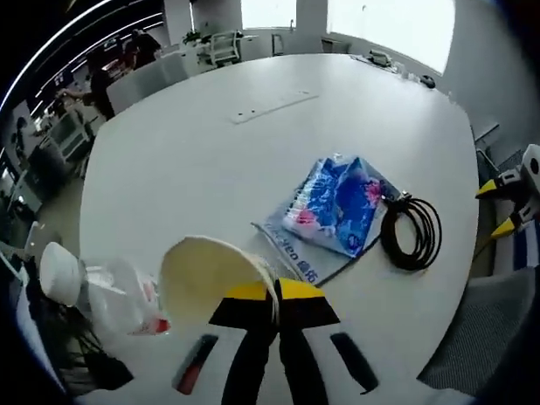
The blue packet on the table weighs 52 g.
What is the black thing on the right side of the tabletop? It is a coiled black cable.
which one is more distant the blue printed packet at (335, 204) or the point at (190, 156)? the point at (190, 156)
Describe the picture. A gripper with yellow and black fingertips holds a cream cup over a large white table with a blue packet, a coiled black cable and a clear bottle, in an office with people in the background.
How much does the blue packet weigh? 52 g
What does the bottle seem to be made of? Clear plastic
